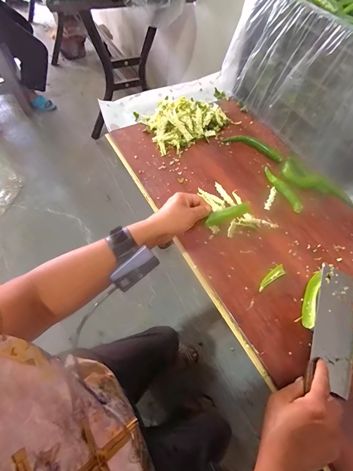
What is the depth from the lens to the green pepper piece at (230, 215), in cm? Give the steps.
Edges: (205, 221), (249, 208)
Actual size across the line of sight ≈ 8.0 cm
Size in the image = sqrt((249 - 205)^2 + (221 - 208)^2) = 46 px
Focal length ≈ 270 px
Distance from the camera = focal length * actual size / size in the image = 270 * 8.0 / 46 = 47.0 cm
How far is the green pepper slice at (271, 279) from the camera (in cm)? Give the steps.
Edges: (258, 290), (284, 270)
Actual size across the line of sight ≈ 5.9 cm
Size in the image = sqrt((284 - 258)^2 + (290 - 270)^2) = 33 px
Distance from the camera = focal length * actual size / size in the image = 270 * 5.9 / 33 = 48.3 cm
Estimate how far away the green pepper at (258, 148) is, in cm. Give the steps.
Edges: (224, 139), (282, 161)
Actual size across the line of sight ≈ 15.3 cm
Size in the image = sqrt((282 - 224)^2 + (161 - 139)^2) = 62 px
Distance from the camera = focal length * actual size / size in the image = 270 * 15.3 / 62 = 66.6 cm
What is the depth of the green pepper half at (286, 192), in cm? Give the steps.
Edges: (264, 168), (302, 210)
Actual size across the line of sight ≈ 12.6 cm
Size in the image = sqrt((302 - 264)^2 + (210 - 168)^2) = 57 px
Distance from the camera = focal length * actual size / size in the image = 270 * 12.6 / 57 = 59.7 cm
